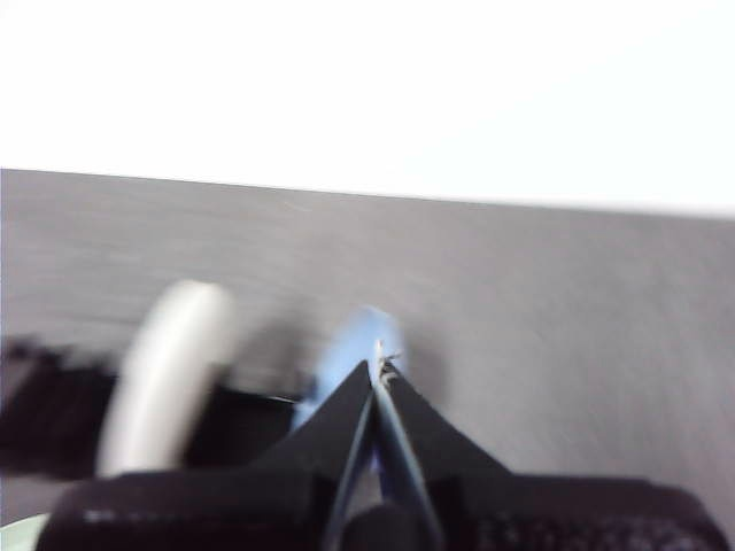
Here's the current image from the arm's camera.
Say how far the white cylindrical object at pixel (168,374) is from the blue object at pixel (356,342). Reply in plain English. The distance is about 18.9cm.
